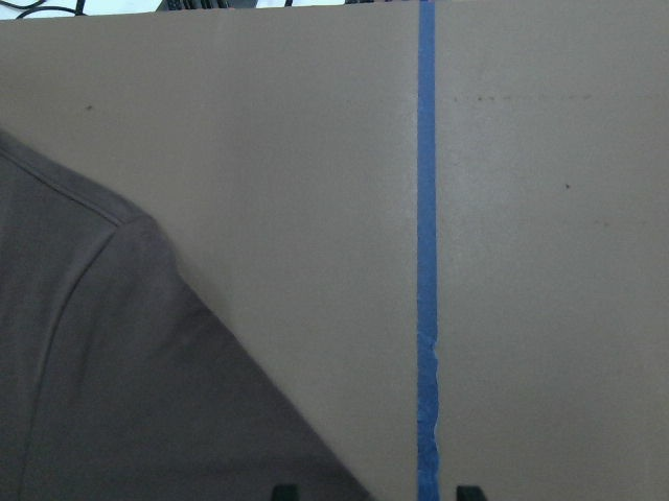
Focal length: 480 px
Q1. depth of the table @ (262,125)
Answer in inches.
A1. ~11.7 inches.

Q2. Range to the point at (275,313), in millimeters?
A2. ~255 millimeters.

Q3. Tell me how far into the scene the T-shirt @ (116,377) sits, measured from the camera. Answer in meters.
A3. ~0.250 meters.

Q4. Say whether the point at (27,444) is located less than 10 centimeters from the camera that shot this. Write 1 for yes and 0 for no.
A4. 0

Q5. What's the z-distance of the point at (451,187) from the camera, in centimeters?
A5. ~27.2 centimeters.

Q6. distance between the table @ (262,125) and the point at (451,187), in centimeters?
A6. ~12.0 centimeters.

